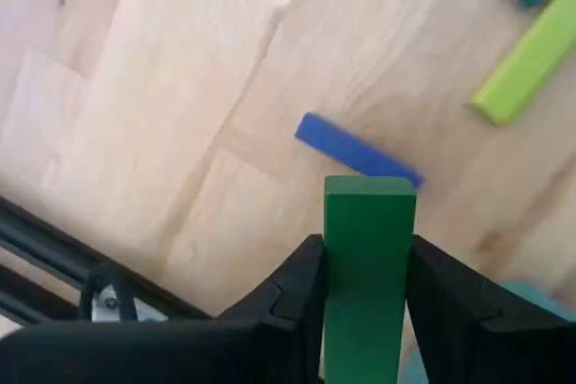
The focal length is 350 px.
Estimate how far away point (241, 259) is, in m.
0.24
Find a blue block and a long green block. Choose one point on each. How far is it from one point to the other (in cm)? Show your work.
Blue block: pixel (341, 145), depth ≈ 19.4 cm
Long green block: pixel (569, 17), depth ≈ 17.4 cm
Offset in the image plane ≈ 13.1 cm
Depth offset = 19.4 - 17.4 = 2.0 cm
Distance = √(offset in the image plane² + depth offset²) = √(13.1² + 2.0²) = 13.3 cm
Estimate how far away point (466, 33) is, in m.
0.19
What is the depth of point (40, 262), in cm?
24.3
